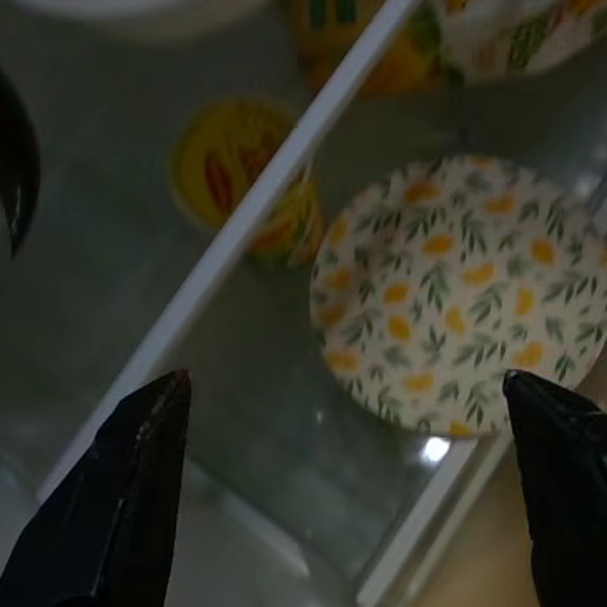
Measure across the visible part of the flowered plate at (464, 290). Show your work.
Real size ≈ 12.4 cm
Endpoints: (330, 370), (589, 217)
Apparent size = √((589 − 330)² + (370 − 217)²) = 301 px
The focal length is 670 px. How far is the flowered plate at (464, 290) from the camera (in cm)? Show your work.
Distance = focal length × real size ÷ apparent size = 670 × 12.4 ÷ 301 = 27.6 cm
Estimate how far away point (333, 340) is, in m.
0.288
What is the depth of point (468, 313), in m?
0.278
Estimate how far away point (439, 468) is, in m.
0.272
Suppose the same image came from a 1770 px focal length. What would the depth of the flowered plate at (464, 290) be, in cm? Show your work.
Distance = focal length × real size ÷ apparent size = 1770 × 12.4 ÷ 301 = 72.9 cm
